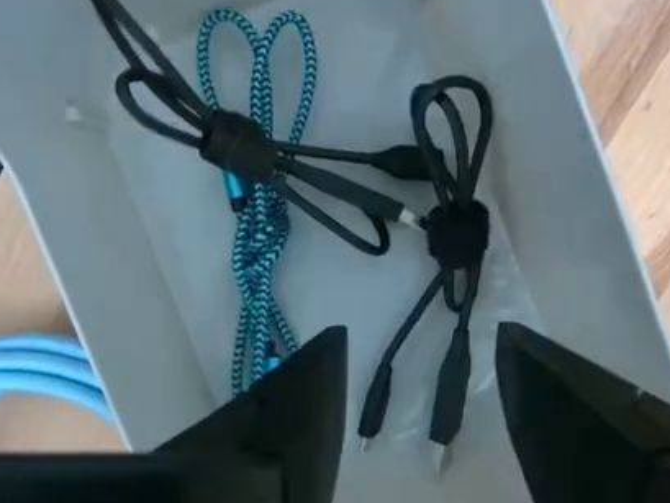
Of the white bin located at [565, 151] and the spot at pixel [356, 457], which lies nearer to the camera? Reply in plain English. Of the white bin located at [565, 151] and the spot at pixel [356, 457], the one in front from the camera's view is the white bin located at [565, 151].
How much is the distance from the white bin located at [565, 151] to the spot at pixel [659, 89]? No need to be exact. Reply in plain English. As the crow flies, the white bin located at [565, 151] to the spot at pixel [659, 89] is 4 inches.
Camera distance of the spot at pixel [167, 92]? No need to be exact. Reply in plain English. From the viewpoint of this photo, the spot at pixel [167, 92] is 6 inches away.
